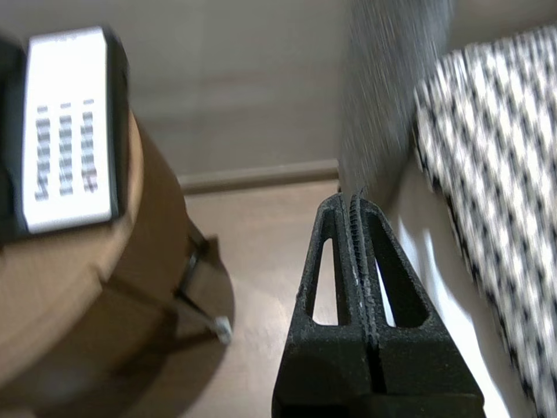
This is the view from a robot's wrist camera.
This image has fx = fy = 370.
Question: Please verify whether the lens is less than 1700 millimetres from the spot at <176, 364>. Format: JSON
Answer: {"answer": true}

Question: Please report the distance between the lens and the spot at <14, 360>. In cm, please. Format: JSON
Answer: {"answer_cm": 34.1}

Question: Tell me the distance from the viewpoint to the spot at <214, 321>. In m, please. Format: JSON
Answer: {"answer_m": 0.854}

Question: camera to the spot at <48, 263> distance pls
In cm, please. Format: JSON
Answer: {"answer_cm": 36.9}

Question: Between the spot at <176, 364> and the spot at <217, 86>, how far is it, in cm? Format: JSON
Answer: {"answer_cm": 59.6}

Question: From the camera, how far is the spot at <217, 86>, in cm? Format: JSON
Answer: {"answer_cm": 61.4}

